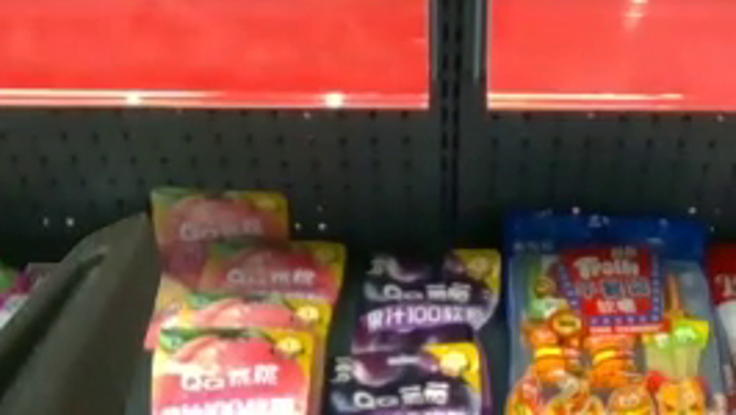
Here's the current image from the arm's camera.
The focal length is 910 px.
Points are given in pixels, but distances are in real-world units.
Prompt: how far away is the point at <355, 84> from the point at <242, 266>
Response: 41.7 centimetres

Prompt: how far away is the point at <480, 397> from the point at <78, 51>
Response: 38.5 centimetres

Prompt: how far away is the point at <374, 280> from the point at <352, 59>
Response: 40.4 centimetres

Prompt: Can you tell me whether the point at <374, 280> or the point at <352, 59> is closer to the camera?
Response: The point at <352, 59>

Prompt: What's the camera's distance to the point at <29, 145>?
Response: 72.8 centimetres

